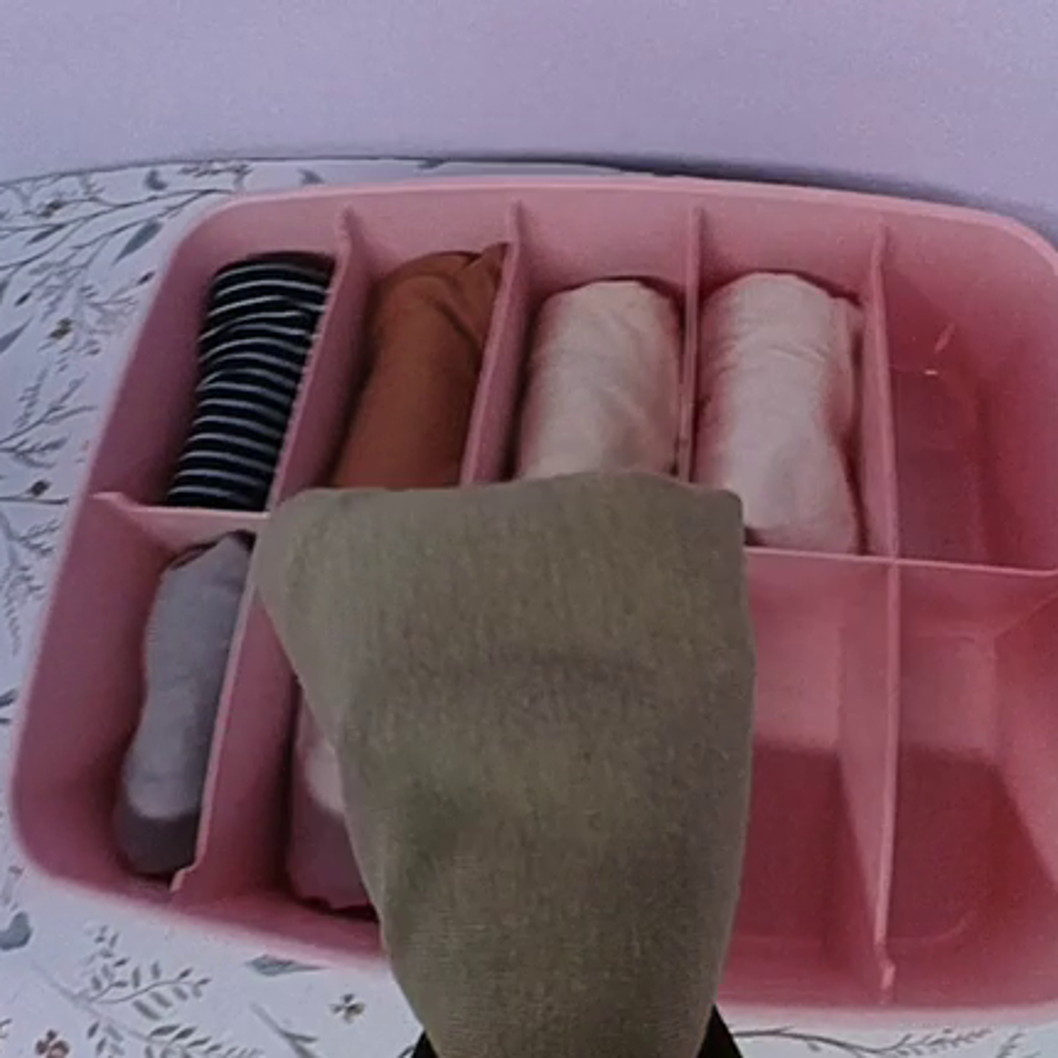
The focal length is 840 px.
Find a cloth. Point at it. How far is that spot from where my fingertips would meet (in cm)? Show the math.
Where the fingertips would meet: pixel (576, 1013), depth ≈ 9.3 cm
Cloth: pixel (542, 731), depth ≈ 6.5 cm
Ahead = object depth - fingertip depth = 6.5 - 9.3 = -2.8 cm
Right of the fingertips ≈ -0.3 cm
Down from the fingertips ≈ -4.1 cm
Straight-line distance = √(ahead² + right² + down²) = √((-2.8)² + (-0.3)² + (-4.1)²) = 5.0 cm
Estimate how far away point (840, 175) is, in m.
0.34
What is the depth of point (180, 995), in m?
0.26
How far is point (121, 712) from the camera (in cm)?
24.4
